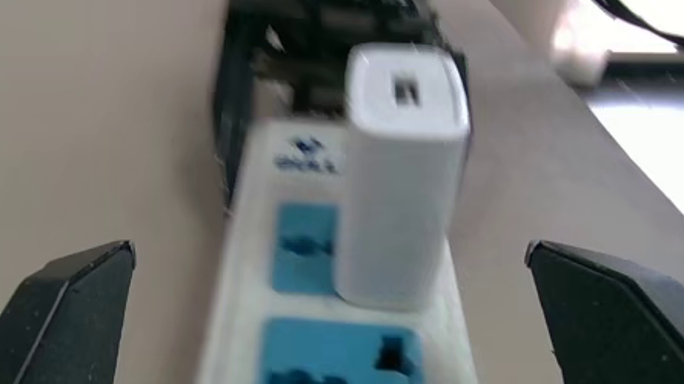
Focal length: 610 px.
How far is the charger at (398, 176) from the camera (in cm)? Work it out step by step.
Actual span ≈ 2.3 cm
Opposite edges: (341, 173), (459, 181)
Apparent span = √((459 − 341)² + (181 − 173)²) = 118 px
Depth = focal length × actual span ÷ apparent span = 610 × 2.3 ÷ 118 = 11.9 cm
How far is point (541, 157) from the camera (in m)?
0.26
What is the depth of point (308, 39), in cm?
22.9
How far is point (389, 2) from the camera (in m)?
0.21
